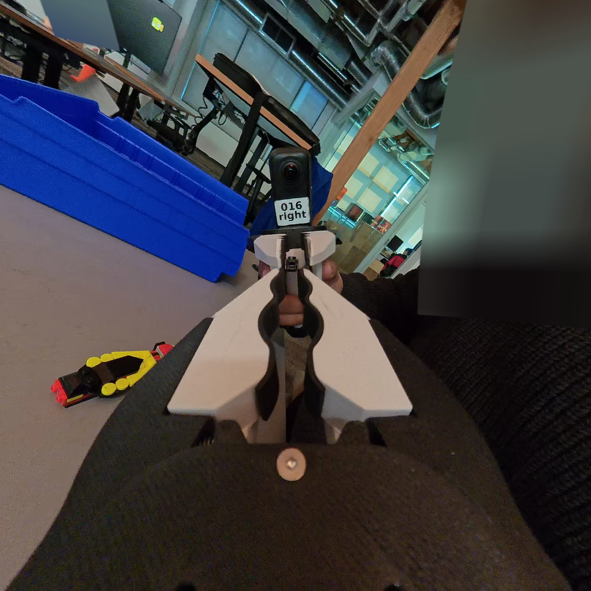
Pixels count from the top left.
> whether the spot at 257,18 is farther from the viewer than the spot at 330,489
Yep
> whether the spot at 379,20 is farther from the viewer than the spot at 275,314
Yep
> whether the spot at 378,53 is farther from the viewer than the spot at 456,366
Yep
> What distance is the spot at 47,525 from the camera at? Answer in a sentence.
It's 11.8 centimetres away.
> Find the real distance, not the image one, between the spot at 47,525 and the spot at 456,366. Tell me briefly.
Somewhere around 27.6 centimetres.
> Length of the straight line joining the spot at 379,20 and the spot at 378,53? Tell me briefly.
About 30.1 centimetres, straight-line.
